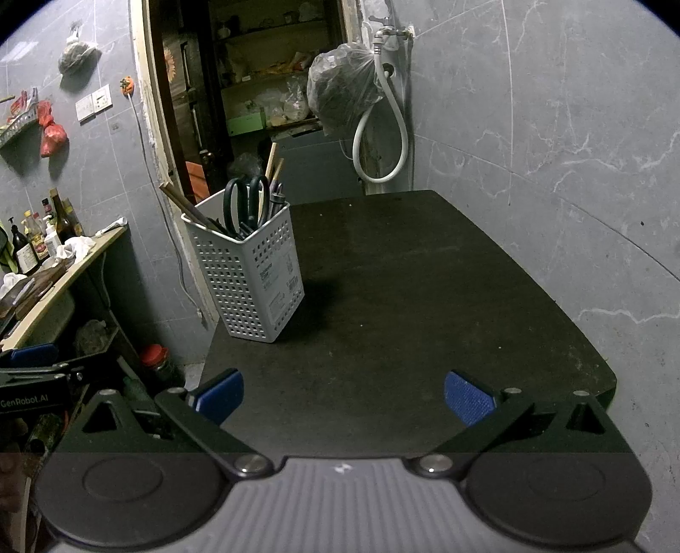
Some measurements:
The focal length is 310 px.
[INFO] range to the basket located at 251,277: 33 centimeters.
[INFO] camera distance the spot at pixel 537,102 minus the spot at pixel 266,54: -140 centimeters.
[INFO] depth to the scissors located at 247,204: 33 centimeters.
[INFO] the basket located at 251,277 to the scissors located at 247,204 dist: 8 centimeters.
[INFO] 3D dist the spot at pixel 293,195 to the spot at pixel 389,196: 74 centimeters.
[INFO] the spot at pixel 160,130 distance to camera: 87 centimeters.
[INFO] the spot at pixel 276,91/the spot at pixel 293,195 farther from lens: The spot at pixel 276,91.
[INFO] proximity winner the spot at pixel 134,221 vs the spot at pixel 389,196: The spot at pixel 389,196.
